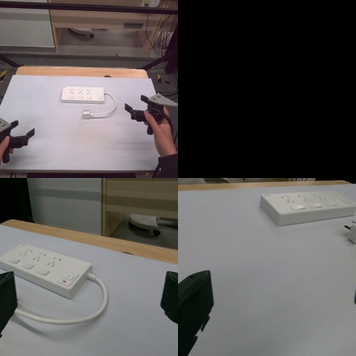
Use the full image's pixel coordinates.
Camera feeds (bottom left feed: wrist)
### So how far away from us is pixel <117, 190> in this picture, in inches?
About 54.6 inches.

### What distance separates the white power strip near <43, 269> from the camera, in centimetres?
About 32.7 centimetres.

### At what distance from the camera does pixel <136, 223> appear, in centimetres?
About 184.2 centimetres.

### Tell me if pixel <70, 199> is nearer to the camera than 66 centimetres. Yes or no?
No.

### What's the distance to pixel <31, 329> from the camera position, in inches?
About 9.7 inches.

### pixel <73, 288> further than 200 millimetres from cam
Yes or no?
Yes.

